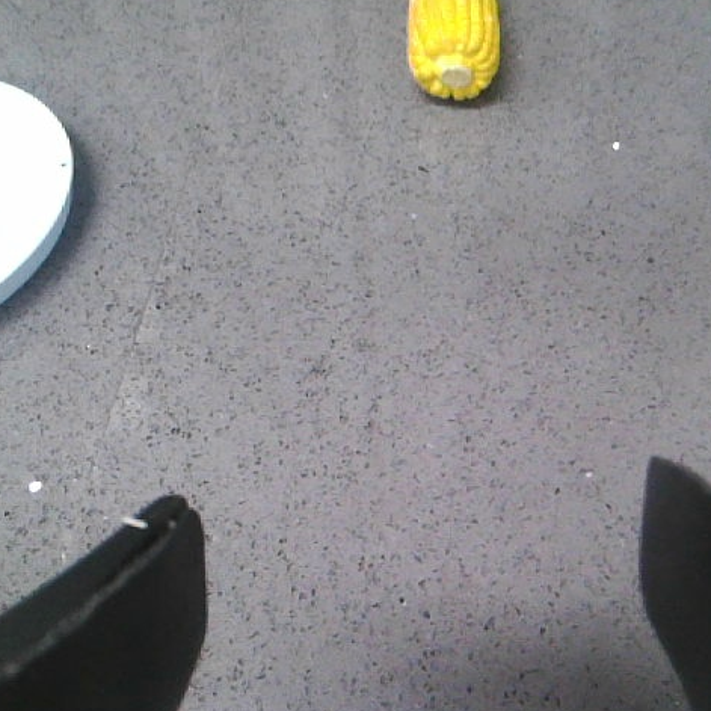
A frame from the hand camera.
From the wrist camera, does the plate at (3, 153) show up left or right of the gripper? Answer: Left
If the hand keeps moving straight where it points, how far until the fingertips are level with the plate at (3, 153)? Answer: Roughly 30.6 cm
